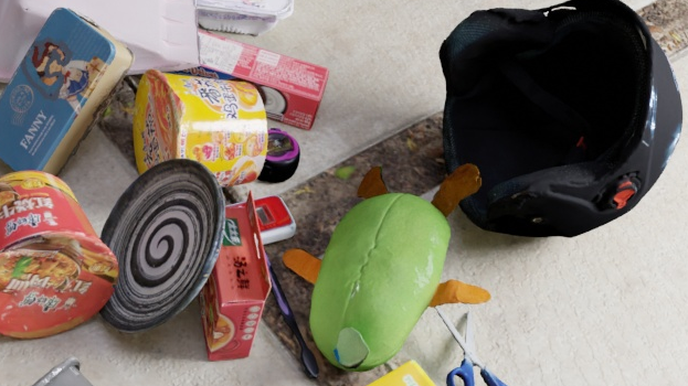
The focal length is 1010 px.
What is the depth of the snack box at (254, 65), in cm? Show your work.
Opposite edges: (198, 60), (321, 100)
Real size ~ 15.0 cm
Size in pixels = sqrt((321 - 198)**2 + (100 - 60)**2) = 129 px
Distance from the camera = focal length * real size / size in pixels = 1010 * 15.0 / 129 = 117.4 cm
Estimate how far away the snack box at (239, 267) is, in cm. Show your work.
Opposite edges: (254, 201), (209, 360)
Real size ~ 15.8 cm
Size in pixels = sqrt((254 - 209)**2 + (360 - 201)**2) = 165 px
Distance from the camera = focal length * real size / size in pixels = 1010 * 15.8 / 165 = 96.7 cm
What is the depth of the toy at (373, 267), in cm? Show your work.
Opposite edges: (311, 295), (490, 295)
Real size ~ 17.8 cm
Size in pixels = 490 - 311 = 179 px
Distance from the camera = focal length * real size / size in pixels = 1010 * 17.8 / 179 = 100.4 cm
